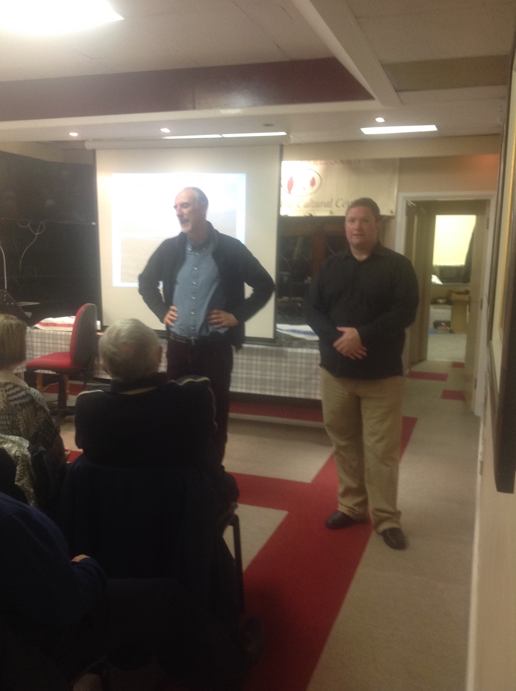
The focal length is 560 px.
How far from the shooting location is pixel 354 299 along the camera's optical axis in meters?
2.46

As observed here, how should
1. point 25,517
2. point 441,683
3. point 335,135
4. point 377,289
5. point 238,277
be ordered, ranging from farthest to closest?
point 335,135 > point 238,277 > point 377,289 > point 441,683 > point 25,517

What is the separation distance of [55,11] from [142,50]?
65cm

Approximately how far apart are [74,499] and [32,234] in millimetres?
4603

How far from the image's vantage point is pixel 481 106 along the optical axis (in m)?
3.30

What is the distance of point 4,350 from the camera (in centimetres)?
183

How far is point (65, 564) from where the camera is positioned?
3.45ft

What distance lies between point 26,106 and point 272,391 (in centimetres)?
272

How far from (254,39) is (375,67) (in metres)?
0.81

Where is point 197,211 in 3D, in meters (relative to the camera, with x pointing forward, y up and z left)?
(2.79, 0.67, 0.30)

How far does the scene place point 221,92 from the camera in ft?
11.3

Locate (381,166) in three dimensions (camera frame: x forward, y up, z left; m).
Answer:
(5.20, 1.67, -1.15)

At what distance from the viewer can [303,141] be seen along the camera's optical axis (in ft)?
16.9

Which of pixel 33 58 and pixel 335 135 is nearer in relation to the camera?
pixel 33 58

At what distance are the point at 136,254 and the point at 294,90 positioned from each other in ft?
6.52

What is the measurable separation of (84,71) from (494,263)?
9.38 ft

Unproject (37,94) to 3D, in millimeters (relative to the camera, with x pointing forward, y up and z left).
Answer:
(3918, 1758, 1541)

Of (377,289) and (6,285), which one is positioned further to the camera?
(6,285)

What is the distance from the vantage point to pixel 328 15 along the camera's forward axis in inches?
77.1

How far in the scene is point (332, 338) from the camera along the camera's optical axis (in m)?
2.48

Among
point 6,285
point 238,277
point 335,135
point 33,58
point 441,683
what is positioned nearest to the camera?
point 441,683

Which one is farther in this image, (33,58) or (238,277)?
(33,58)

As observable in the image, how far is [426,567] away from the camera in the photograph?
7.80 feet
